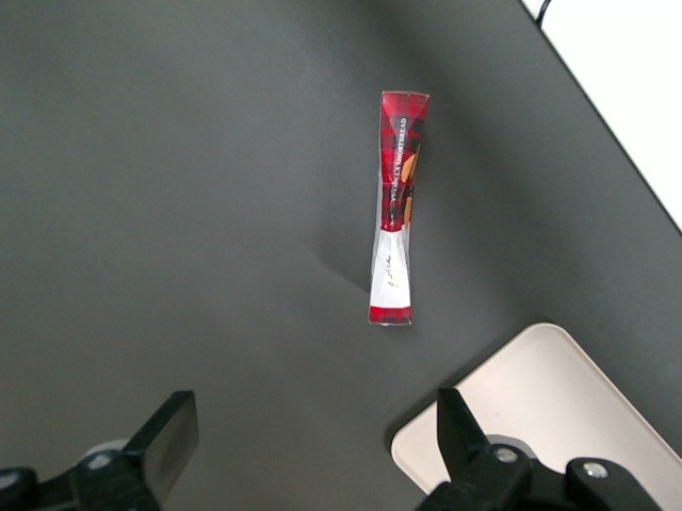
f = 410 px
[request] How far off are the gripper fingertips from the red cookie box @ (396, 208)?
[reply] The gap is 23.2cm.
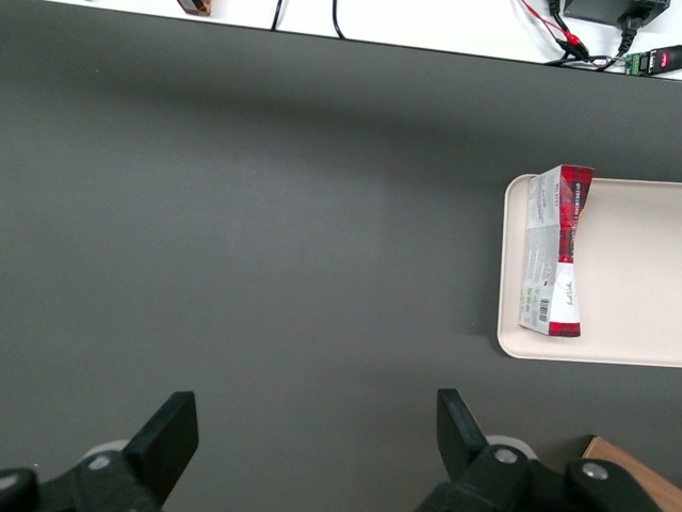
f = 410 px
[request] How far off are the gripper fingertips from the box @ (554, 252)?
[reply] The gap is 45.0cm.
